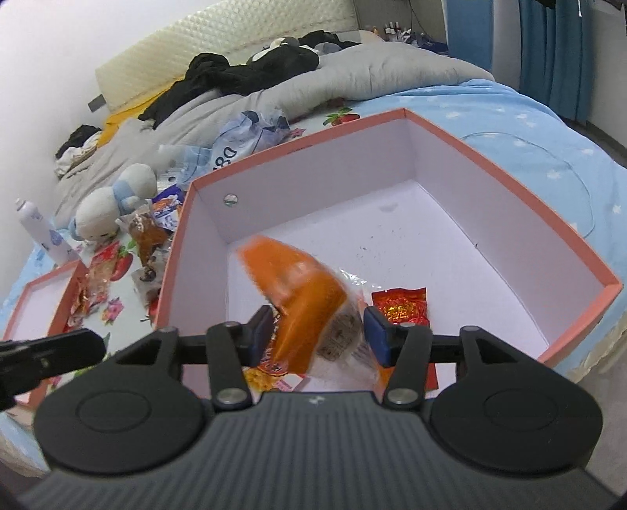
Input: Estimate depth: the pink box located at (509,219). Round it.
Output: 22cm.
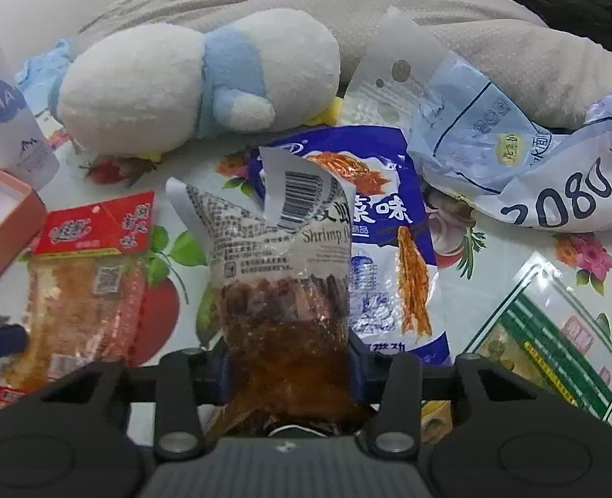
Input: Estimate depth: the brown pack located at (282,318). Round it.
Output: 11cm.
